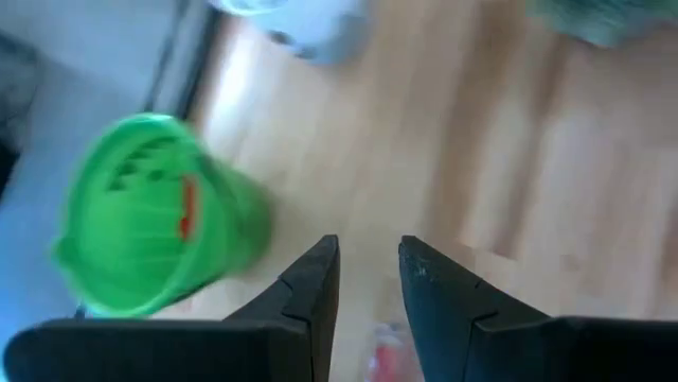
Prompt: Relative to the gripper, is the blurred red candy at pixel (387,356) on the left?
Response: no

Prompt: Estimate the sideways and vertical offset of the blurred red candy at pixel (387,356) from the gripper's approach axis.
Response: 3.0 cm right, 18.2 cm down

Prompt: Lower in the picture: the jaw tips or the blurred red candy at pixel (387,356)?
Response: the blurred red candy at pixel (387,356)

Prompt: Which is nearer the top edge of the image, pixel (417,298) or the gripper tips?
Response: the gripper tips

